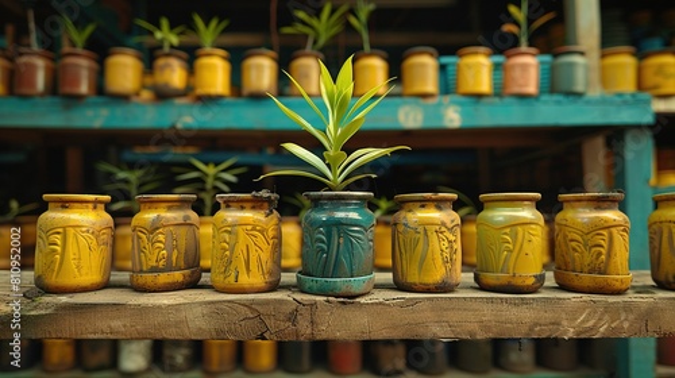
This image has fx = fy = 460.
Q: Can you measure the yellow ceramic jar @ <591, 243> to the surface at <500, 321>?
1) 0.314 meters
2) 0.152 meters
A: 2
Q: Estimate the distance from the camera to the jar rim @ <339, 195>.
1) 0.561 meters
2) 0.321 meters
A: 1
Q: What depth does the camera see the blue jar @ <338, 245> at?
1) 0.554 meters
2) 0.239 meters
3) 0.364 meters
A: 1
